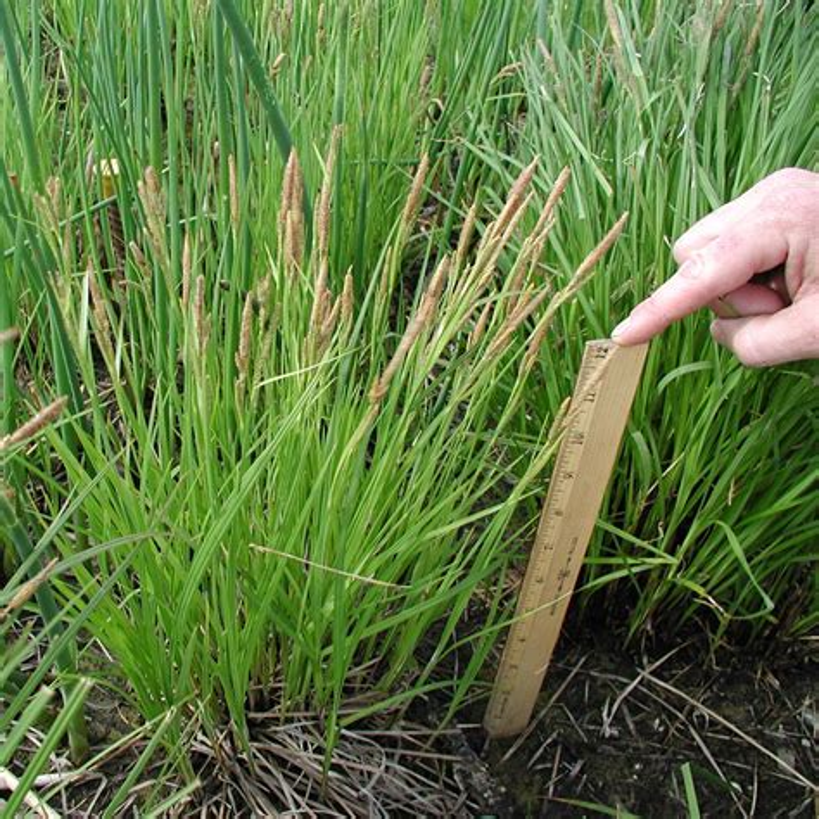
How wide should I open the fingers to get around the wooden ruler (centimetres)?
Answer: around 3.5 centimetres
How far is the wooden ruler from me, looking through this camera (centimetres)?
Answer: around 115.3 centimetres
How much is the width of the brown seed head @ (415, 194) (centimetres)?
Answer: around 0.8 centimetres
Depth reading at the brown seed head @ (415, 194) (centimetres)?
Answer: around 104.6 centimetres
